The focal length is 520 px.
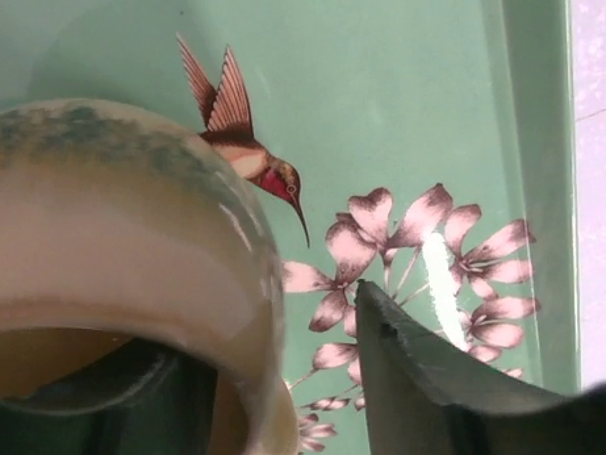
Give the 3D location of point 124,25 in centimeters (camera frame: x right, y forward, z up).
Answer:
(-4.9, 14.1, 5.6)

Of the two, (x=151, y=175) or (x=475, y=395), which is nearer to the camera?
(x=475, y=395)

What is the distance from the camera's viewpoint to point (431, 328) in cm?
22.3

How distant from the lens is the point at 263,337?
115mm

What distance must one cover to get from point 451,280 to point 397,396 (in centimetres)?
11.7

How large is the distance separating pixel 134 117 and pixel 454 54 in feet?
0.301

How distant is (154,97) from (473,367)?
118mm

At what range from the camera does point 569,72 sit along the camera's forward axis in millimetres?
155

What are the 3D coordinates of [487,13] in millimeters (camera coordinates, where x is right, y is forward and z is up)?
(51, 142, 59)

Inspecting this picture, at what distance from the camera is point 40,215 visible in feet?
0.279

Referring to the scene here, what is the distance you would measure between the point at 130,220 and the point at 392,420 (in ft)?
0.212

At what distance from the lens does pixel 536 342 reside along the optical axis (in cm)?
23.3

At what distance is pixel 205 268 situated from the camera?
100 millimetres

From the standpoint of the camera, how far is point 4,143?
0.094 meters

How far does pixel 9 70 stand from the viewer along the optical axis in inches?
5.82

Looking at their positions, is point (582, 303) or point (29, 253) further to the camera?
point (582, 303)

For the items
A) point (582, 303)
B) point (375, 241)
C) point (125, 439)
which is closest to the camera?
point (125, 439)

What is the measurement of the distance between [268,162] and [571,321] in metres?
0.154

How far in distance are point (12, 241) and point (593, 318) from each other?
232 millimetres

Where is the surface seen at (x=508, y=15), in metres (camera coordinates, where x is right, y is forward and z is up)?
(0.057, 0.142, 0.059)

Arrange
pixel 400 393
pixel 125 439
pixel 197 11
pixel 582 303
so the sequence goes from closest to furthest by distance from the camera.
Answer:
pixel 125 439 < pixel 400 393 < pixel 197 11 < pixel 582 303

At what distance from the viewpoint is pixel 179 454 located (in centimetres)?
9.9

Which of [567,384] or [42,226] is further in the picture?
[567,384]
